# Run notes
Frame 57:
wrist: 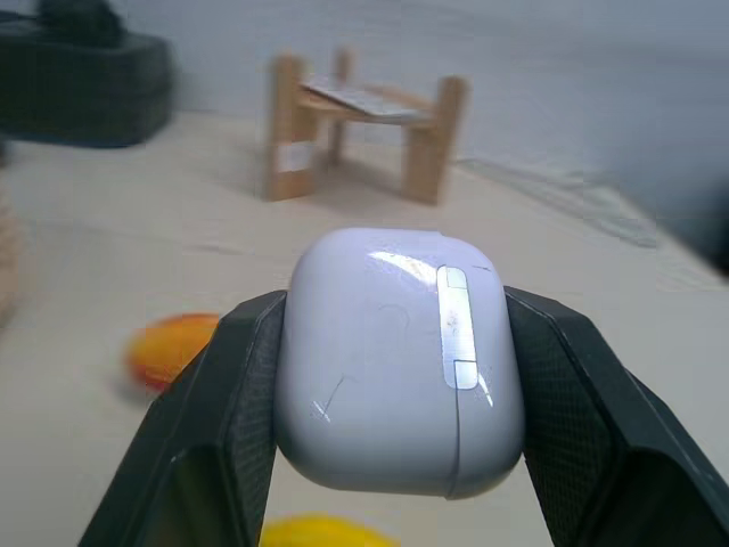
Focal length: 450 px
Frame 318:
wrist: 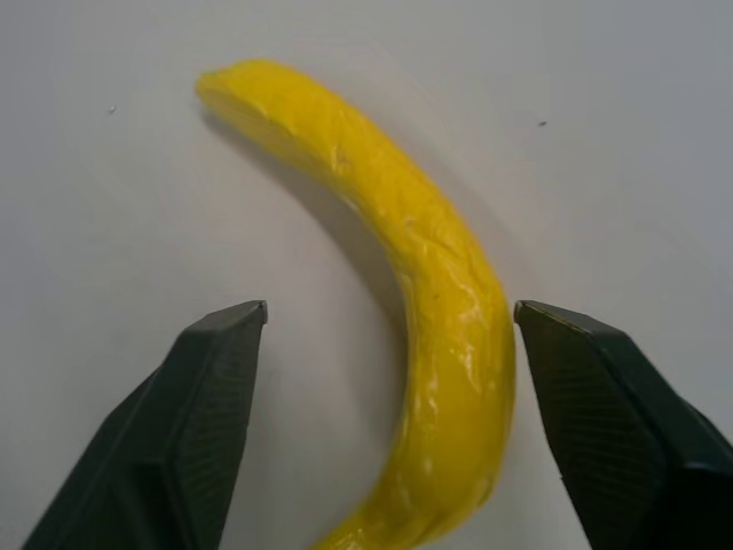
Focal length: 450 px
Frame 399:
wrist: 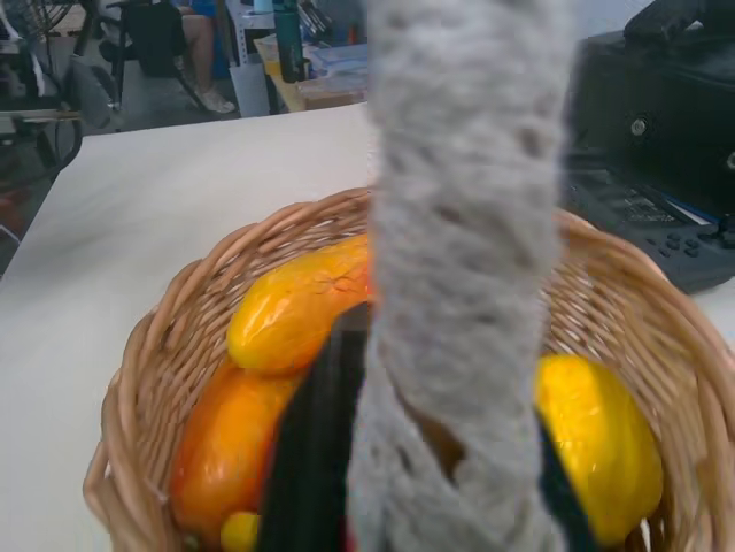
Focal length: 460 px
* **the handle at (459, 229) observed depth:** 61 mm
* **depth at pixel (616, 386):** 172 mm
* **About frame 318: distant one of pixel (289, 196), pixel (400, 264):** pixel (289, 196)
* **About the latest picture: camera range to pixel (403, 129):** 65 mm
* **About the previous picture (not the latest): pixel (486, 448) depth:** 83 mm
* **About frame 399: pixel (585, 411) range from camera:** 163 mm
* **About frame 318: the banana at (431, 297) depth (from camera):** 91 mm
